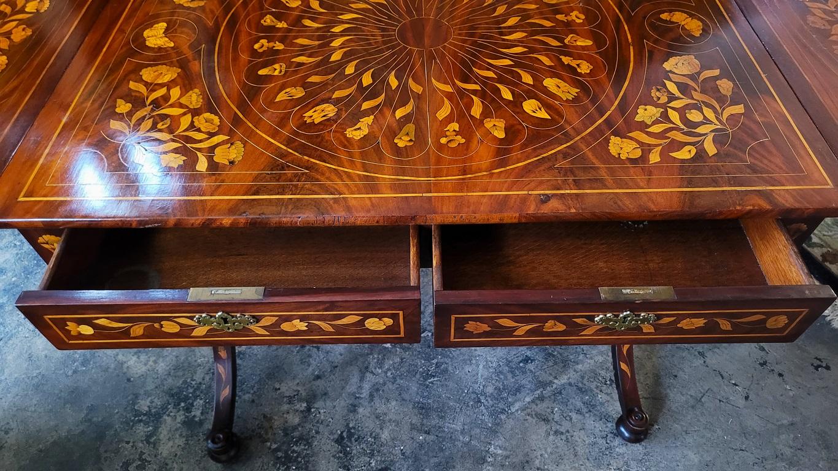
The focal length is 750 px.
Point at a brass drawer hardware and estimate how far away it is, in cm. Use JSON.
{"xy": [226, 294], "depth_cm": 74.3}
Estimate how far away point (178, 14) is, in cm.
95.0
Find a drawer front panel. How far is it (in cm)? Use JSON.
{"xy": [229, 324], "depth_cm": 77.1}
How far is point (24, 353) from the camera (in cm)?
112.6
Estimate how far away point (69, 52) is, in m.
0.901
